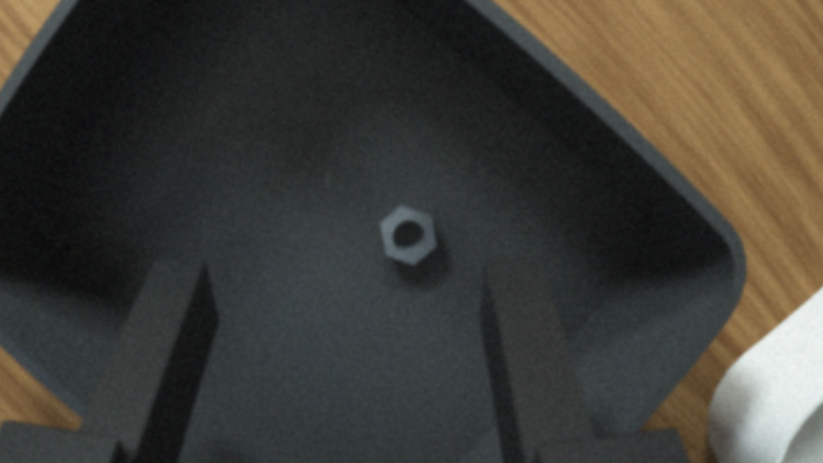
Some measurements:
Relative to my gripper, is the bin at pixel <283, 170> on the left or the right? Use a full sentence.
From the hand's current position, the bin at pixel <283, 170> is to the left.
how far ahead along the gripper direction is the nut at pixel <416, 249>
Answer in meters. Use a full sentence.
The along-axis distance from the fingertips to the nut at pixel <416, 249> works out to 0.06 m.
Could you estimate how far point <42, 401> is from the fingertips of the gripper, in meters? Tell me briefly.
The distance from the fingertips to point <42, 401> is 0.16 m.
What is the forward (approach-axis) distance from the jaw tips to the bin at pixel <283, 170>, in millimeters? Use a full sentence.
Ignoring sideways offset, the bin at pixel <283, 170> is ahead of the fingertips along the approach axis by 72 mm.
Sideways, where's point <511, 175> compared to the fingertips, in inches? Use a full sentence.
The lateral move that lines the hand up with point <511, 175> is 2 in to the right.
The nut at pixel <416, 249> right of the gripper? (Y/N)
Y
